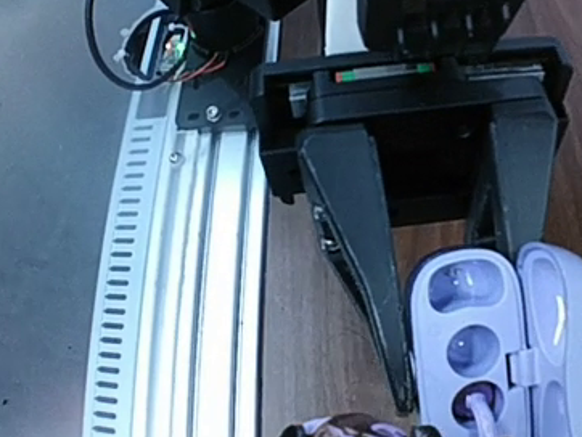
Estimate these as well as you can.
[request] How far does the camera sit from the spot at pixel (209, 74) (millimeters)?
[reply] About 446 millimeters.
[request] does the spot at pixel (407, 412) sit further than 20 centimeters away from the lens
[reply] No.
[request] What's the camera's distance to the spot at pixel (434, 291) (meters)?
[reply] About 0.127 meters.
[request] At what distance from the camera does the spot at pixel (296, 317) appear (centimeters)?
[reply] About 36.9 centimeters.
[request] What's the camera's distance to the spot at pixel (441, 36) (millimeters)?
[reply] About 114 millimeters.
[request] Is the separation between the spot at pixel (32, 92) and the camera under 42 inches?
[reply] Yes.
